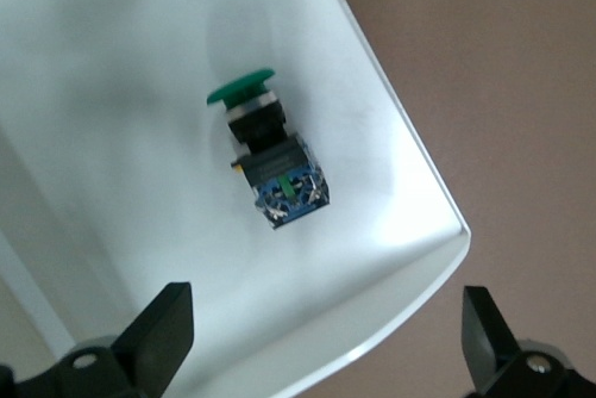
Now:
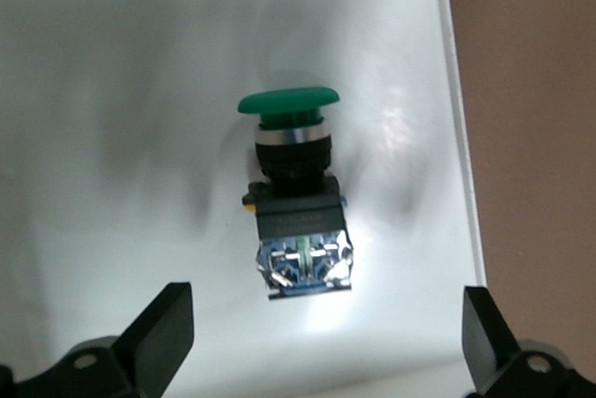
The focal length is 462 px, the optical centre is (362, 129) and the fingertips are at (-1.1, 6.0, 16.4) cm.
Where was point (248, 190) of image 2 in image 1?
[235, 159]
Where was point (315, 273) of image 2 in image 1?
[300, 200]
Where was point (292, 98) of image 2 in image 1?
[241, 81]
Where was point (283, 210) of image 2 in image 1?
[260, 161]
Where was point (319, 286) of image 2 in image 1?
[306, 208]
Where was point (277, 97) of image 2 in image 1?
[231, 83]
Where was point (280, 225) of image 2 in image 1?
[262, 172]
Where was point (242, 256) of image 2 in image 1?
[252, 215]
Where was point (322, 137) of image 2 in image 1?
[272, 102]
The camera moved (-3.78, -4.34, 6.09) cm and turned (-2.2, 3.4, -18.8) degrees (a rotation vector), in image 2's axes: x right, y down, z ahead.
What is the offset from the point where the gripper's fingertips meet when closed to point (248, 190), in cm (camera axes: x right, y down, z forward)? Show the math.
In image 1: (235, 159)
Lens distortion: small
With the camera's turn undone = (235, 159) rotated by (2.2, -3.4, 18.8) degrees = (205, 94)
Disparity in y = 94 − 190 = -96 px
Pixels from centre = 94 − 129 = -35 px
Depth = (focal length × move down − pixels from centre × move ahead) ÷ disparity = (462 × (-4.34) − (-35) × 6.09) ÷ (-96) = (-2005.08 − (-213.15)) ÷ (-96) = -1791.93 ÷ (-96) = 18.7 cm
Right of the camera = (x − centre x) × depth ÷ focal length = (248 − 362) × 18.7 ÷ 462 = -4.6 cm
Down from the camera = (y − centre y) × depth ÷ focal length = (190 − 129) × 18.7 ÷ 462 = 2.5 cm
From the fingertips = (right, down, depth) − fingertips = (-4.6, 2.5, 18.7) − (-1.1, 6.0, 16.4) = (-3.5, -3.5, 2.3) cm
Would closing now pinch that exact spot? no
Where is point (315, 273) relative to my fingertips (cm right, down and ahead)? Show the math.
In image 1: (300, 200)
Lens distortion: small
With the camera's turn undone = (300, 200) rotated by (2.2, -3.4, 18.8) degrees = (256, 155)
Disparity in y = 155 − 273 = -118 px
Pixels from centre = 155 − 129 = 26 px
Depth = (focal length × move down − pixels from centre × move ahead) ÷ disparity = (462 × (-4.34) − 26 × 6.09) ÷ (-118) = (-2005.08 − 158.34) ÷ (-118) = -2163.42 ÷ (-118) = 18.3 cm
Right of the camera = (x − centre x) × depth ÷ focal length = (315 − 362) × 18.3 ÷ 462 = -1.9 cm
Down from the camera = (y − centre y) × depth ÷ focal length = (273 − 129) × 18.3 ÷ 462 = 5.7 cm
From the fingertips = (right, down, depth) − fingertips = (-1.9, 5.7, 18.3) − (-1.1, 6.0, 16.4) = (-0.8, -0.3, 1.9) cm
Would closing now pinch that exact spot? no
